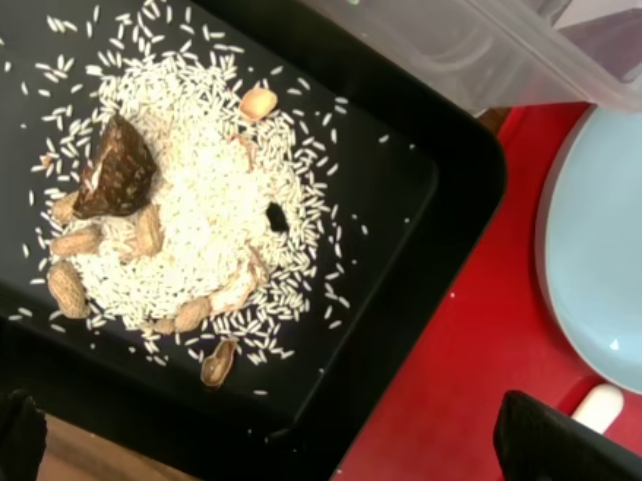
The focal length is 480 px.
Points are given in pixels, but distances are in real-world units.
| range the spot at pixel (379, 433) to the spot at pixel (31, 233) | 20.0 centimetres |
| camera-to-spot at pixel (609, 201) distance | 26.0 centimetres |
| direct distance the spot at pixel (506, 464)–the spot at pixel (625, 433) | 25.1 centimetres |
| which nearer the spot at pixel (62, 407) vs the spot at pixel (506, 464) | the spot at pixel (506, 464) |
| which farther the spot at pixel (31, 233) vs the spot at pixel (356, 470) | the spot at pixel (356, 470) |
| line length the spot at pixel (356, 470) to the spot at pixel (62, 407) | 15.4 centimetres |
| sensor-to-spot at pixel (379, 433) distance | 25.5 centimetres |
